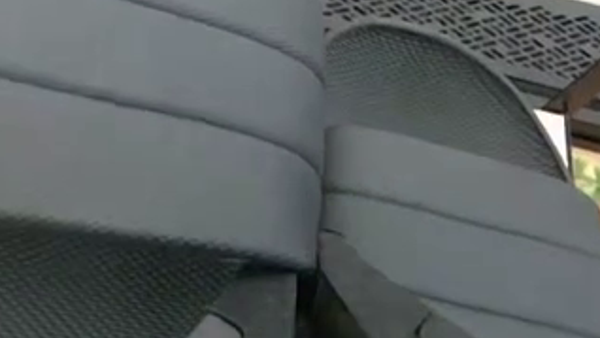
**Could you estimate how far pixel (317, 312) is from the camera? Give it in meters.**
0.089 m

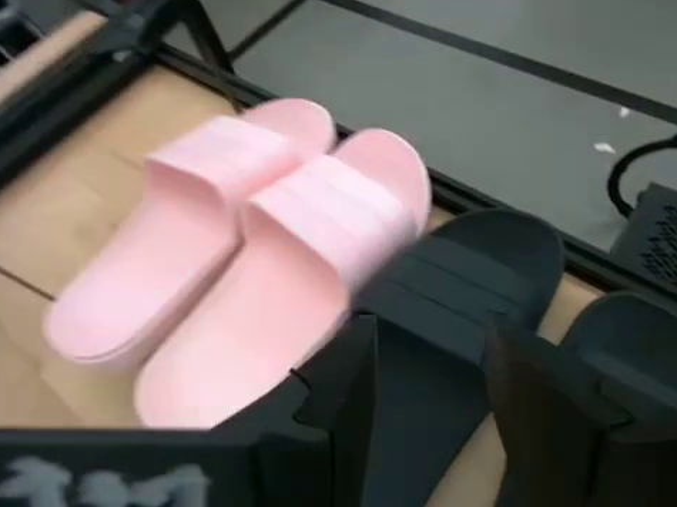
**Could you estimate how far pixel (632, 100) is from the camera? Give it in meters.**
1.407 m

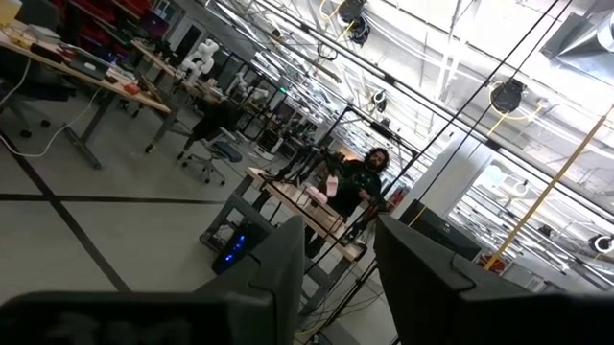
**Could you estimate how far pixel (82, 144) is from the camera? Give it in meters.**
2.862 m

